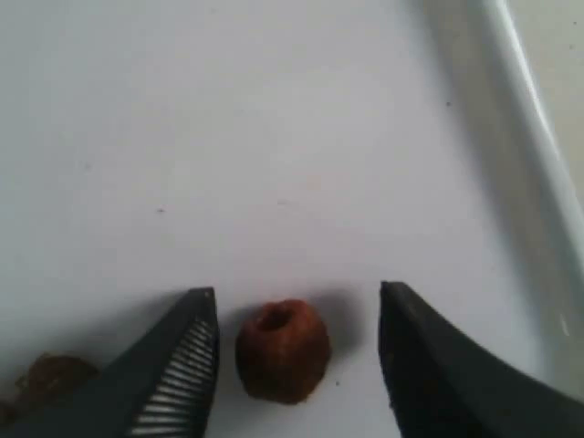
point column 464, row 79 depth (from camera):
4.8 in
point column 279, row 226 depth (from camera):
4.8 in
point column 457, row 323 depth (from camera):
5.3 in
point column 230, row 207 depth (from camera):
4.7 in
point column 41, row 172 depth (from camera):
4.5 in
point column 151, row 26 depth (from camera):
4.4 in
